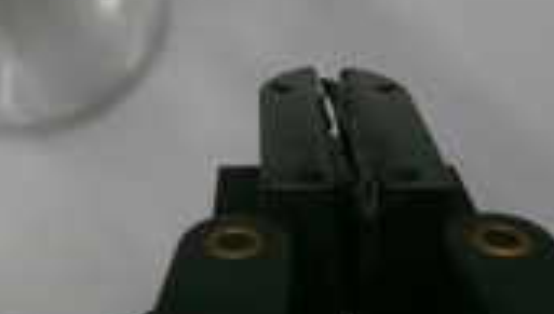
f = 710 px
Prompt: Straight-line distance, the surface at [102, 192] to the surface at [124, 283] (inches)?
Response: 1.0 in.

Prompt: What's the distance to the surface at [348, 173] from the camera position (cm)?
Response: 8.4 cm.

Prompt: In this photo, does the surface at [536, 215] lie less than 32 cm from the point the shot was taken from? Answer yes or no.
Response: Yes.

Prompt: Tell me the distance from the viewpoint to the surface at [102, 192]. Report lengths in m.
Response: 0.189 m.

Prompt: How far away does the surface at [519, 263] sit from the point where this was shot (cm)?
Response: 6.7 cm.

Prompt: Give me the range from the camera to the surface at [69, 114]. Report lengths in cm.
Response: 19.5 cm.

